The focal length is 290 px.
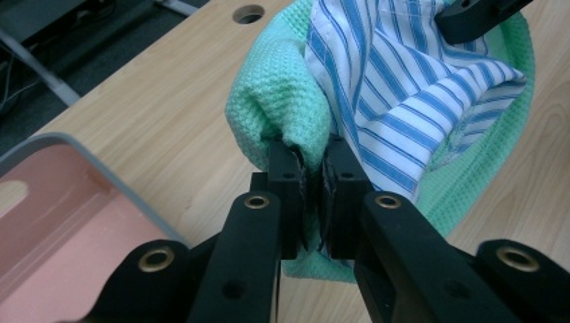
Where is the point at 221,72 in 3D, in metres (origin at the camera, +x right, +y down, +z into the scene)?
(-0.085, -0.118, 0.385)

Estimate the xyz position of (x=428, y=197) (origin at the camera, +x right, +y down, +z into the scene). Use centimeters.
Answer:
(7.2, 1.8, 14.6)

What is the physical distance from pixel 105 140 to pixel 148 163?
74 mm

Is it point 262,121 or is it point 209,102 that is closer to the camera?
point 262,121

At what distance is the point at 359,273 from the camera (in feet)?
0.27

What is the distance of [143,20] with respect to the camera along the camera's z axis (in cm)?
173.7

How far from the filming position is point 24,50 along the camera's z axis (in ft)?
4.22

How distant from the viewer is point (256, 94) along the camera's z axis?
96 millimetres

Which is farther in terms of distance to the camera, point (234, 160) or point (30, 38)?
point (30, 38)

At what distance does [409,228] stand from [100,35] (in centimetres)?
213.5

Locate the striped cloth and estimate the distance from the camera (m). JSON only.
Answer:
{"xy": [403, 86], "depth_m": 0.115}

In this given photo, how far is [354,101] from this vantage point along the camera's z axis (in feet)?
0.36

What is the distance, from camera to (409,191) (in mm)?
101

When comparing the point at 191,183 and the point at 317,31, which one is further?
the point at 191,183

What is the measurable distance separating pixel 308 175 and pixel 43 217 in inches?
11.63

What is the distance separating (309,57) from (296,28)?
1.8cm

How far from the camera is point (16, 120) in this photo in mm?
1425

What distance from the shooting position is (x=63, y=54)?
5.425 feet
